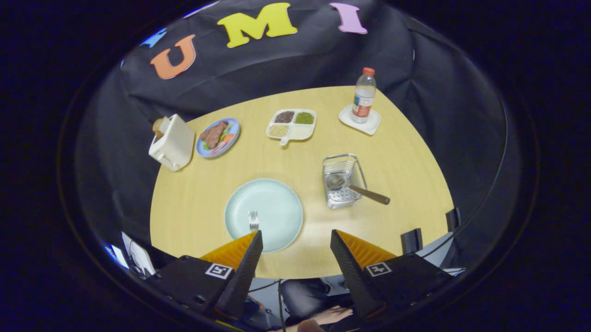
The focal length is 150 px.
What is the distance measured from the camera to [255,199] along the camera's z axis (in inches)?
13.97

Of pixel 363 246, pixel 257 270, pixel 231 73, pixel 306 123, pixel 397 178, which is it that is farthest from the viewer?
pixel 231 73

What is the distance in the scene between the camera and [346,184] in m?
0.347

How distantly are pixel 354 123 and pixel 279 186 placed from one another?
1.113ft

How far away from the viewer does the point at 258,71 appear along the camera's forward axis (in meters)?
0.582

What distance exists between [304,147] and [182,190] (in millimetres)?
476

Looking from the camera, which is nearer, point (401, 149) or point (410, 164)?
point (410, 164)

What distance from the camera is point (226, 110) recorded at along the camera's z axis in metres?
0.633

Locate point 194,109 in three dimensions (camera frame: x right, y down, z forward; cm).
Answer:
(-64.8, -42.3, 66.4)

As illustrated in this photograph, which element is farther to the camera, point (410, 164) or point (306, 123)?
point (306, 123)

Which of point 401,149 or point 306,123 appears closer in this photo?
point 401,149

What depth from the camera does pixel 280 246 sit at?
28.0 cm

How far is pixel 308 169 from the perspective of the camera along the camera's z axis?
1.293 ft

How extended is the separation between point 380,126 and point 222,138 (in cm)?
57.0

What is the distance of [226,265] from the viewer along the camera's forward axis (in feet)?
0.226

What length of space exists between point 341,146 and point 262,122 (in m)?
0.313

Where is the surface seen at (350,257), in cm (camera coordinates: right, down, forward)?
(3.7, 7.4, 8.5)

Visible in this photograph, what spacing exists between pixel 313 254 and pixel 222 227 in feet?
0.810

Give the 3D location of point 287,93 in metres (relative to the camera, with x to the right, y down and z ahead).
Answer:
(-0.059, -0.418, 0.633)

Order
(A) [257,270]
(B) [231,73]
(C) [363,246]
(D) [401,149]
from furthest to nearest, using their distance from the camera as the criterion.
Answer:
(B) [231,73]
(D) [401,149]
(A) [257,270]
(C) [363,246]

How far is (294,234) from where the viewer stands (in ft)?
0.954

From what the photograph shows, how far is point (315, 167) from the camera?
1.295 feet

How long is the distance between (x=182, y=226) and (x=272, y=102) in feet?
2.246
